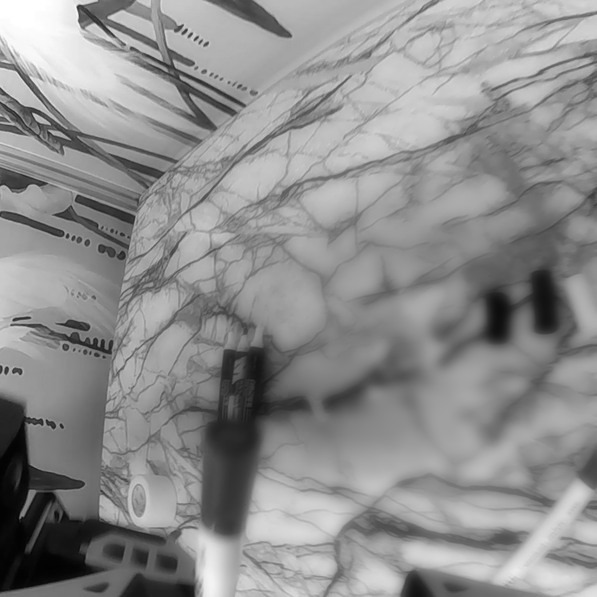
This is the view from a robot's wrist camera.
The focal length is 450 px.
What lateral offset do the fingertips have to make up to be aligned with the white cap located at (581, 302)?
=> 171 mm to the right
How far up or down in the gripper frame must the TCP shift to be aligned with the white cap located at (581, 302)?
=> 10 mm up
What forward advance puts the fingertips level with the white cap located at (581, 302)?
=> 138 mm
